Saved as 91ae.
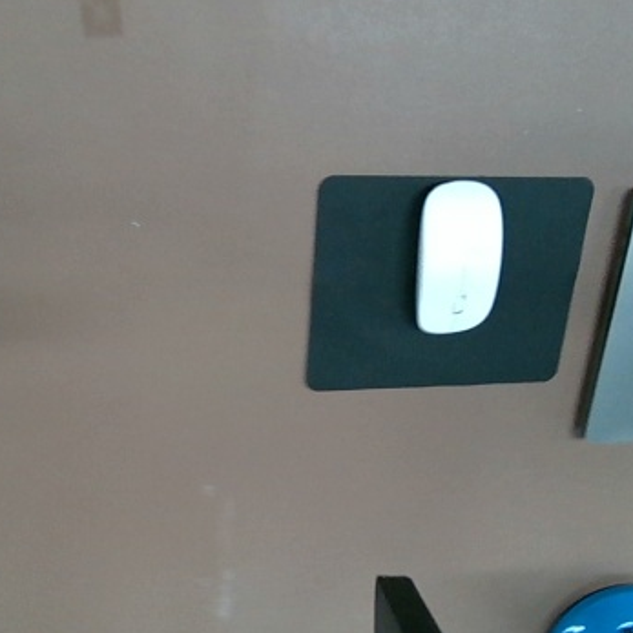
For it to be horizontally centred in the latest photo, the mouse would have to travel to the left.
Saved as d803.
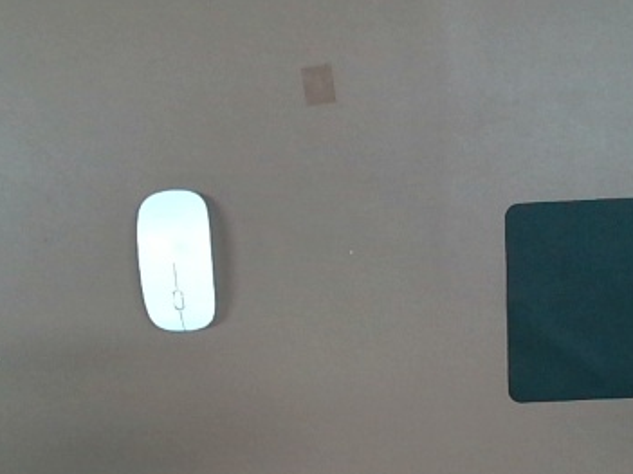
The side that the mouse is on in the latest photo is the left.
